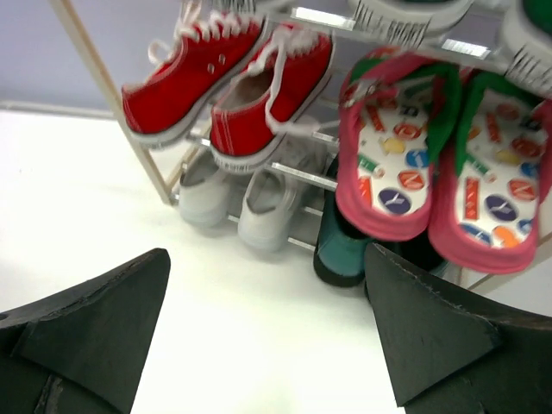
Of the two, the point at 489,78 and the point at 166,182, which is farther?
the point at 166,182

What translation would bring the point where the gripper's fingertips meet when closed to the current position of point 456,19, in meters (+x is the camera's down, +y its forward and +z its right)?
(-0.117, 0.023, 0.097)

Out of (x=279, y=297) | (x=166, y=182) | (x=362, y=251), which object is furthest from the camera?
(x=166, y=182)

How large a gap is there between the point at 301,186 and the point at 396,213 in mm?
182

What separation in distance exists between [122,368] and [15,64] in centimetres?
74.8

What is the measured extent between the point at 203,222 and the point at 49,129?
0.401 metres

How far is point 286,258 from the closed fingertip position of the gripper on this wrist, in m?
0.357

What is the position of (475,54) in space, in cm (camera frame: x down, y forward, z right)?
(-8.5, 18.5, 10.9)

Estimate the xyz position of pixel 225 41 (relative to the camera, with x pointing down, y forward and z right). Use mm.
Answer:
(-178, 360, -55)

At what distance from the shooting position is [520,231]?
27.6 cm

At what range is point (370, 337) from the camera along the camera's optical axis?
443 mm

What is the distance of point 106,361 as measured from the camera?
95 millimetres

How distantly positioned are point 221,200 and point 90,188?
0.260 meters

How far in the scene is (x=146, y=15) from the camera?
495 mm

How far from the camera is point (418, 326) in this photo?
0.305 feet

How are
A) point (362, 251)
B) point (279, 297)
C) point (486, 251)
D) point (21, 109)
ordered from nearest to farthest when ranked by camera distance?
point (486, 251), point (362, 251), point (279, 297), point (21, 109)

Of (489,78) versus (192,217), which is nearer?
(489,78)

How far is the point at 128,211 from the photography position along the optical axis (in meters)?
0.546

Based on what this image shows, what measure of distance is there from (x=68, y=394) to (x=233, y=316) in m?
0.395

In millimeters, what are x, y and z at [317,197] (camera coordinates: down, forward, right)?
(-18, 521, 61)

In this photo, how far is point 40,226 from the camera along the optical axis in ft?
1.753

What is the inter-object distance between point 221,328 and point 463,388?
0.415 m

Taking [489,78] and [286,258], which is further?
[286,258]

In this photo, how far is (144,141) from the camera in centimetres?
34.2

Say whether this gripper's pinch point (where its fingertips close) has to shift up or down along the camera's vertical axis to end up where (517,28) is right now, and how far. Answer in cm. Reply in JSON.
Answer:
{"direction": "up", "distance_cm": 10.9}

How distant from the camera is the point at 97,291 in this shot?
9.4 centimetres

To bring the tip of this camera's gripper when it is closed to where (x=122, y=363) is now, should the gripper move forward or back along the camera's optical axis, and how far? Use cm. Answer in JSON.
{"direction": "back", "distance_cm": 4.5}
